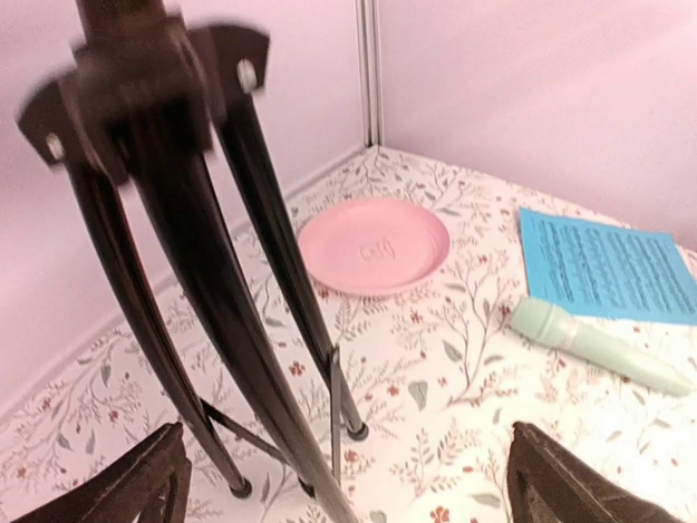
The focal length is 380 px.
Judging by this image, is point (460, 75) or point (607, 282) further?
point (460, 75)

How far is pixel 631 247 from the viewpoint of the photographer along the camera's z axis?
476 millimetres

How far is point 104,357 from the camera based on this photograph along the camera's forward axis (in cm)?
39.0

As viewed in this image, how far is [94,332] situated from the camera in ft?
1.376

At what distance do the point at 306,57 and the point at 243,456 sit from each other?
58.5cm

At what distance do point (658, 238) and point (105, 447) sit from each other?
0.821 metres

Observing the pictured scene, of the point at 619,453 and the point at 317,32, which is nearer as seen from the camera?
the point at 619,453

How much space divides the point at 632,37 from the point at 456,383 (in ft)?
1.852

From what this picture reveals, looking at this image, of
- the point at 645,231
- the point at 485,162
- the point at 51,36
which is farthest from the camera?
the point at 485,162

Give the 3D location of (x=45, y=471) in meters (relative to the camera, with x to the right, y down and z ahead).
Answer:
(-0.321, 0.224, 0.271)

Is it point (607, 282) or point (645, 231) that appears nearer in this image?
point (607, 282)

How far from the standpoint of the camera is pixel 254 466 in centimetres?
29.6

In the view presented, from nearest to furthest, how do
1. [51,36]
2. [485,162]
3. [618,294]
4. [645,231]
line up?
[51,36] → [618,294] → [645,231] → [485,162]

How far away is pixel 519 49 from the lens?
526mm

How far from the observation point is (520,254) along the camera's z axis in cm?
48.4

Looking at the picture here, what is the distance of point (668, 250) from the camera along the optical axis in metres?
0.464

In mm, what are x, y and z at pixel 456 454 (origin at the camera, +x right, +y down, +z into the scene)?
(94, 168, 294)

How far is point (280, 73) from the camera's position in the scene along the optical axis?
546mm

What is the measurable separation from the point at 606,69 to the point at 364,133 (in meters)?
0.504

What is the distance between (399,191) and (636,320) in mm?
414

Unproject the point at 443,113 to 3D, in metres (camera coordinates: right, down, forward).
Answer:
(0.185, -0.289, 0.688)

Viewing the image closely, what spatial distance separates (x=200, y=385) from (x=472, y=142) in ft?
2.048

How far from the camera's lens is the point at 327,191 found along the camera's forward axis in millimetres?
639
